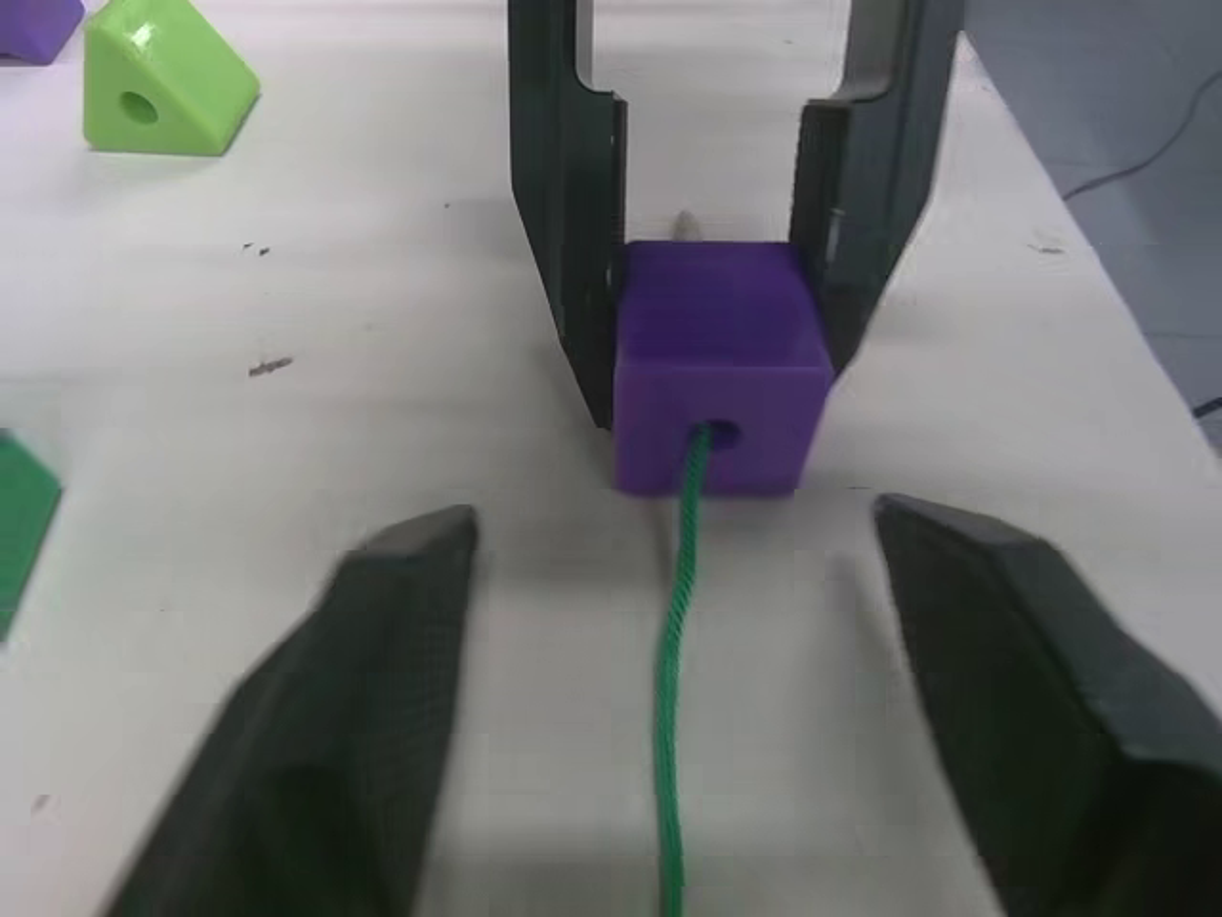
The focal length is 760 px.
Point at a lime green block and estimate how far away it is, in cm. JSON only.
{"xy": [167, 86], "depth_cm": 16.3}
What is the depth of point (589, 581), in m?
0.110
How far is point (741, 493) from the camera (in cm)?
11.8
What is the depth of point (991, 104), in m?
0.194
